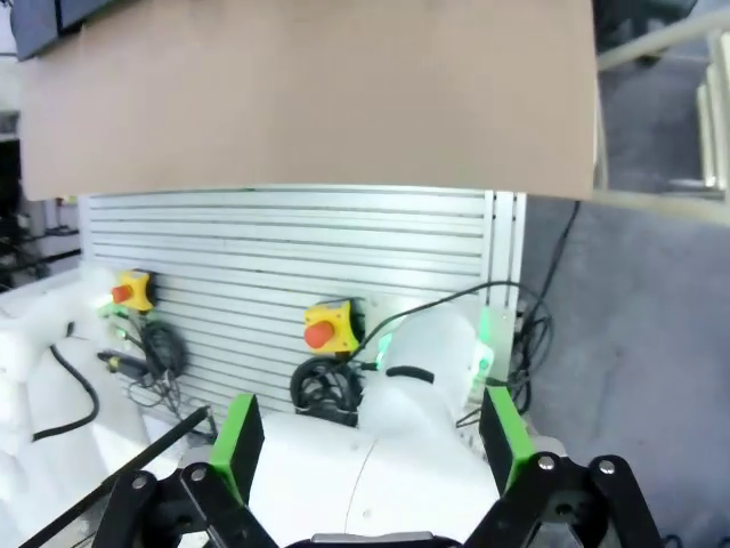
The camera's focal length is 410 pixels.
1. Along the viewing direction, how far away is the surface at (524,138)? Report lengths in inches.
16.9
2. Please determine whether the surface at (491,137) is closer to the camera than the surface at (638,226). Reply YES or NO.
YES
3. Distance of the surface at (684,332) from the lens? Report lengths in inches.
45.6
